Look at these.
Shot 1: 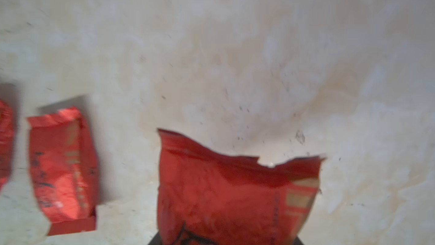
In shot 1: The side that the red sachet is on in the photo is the left.
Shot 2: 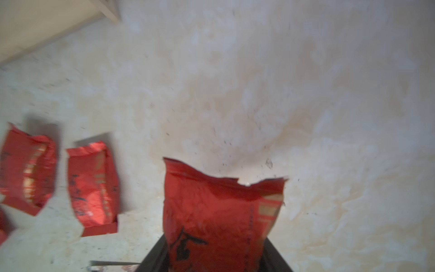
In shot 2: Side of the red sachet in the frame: left.
